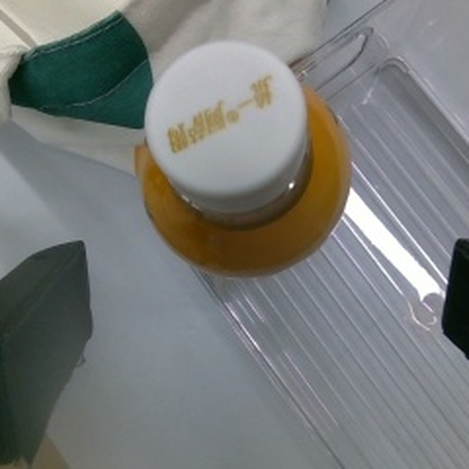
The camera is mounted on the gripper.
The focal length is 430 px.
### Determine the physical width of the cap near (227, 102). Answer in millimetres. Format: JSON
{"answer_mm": 29}

